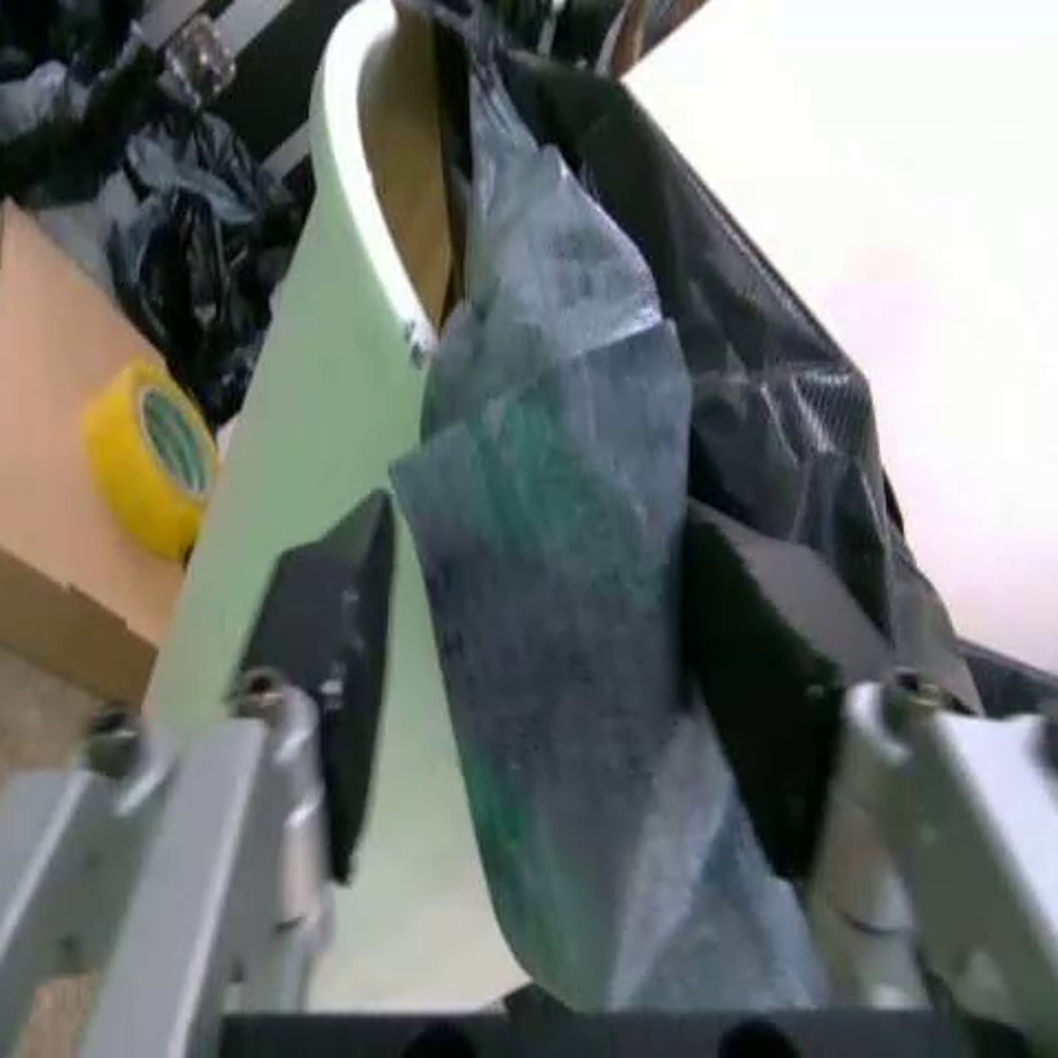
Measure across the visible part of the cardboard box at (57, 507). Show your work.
Real size ≈ 29.6 cm
Edges: (36, 661), (90, 283)
Size in the image = √((90 − 36)² + (661 − 283)²) = 382 px
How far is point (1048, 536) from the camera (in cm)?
41.5
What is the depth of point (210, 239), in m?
0.915
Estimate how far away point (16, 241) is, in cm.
59.7
